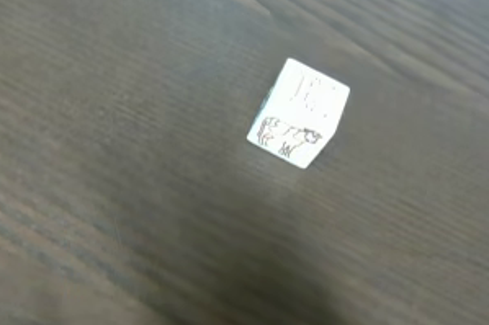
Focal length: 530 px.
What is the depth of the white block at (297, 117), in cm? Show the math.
Physical span ≈ 4.0 cm
Edge pixels: (279, 155), (320, 72)
Span in the image = √((320 − 279)² + (155 − 72)²) = 93 px
Depth = focal length × physical span / span in the image = 530 × 4.0 / 93 = 22.8 cm
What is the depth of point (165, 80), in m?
0.25
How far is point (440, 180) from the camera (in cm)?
25.6
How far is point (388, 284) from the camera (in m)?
0.22
